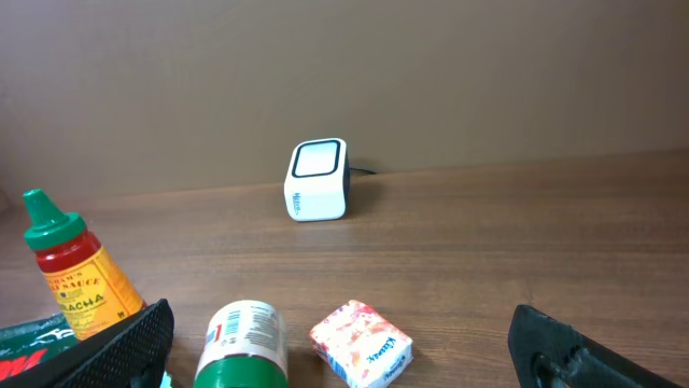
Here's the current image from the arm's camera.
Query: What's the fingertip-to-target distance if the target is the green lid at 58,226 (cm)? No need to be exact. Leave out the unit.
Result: 29
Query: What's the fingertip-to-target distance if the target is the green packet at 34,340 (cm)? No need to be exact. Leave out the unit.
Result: 44
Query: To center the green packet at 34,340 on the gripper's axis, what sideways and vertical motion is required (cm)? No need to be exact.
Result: 32 to the left and 22 down
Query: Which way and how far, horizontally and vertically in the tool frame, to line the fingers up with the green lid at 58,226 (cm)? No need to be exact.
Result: 23 to the left and 7 down
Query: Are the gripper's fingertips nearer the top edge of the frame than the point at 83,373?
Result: yes
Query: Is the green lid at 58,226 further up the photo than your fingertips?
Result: yes
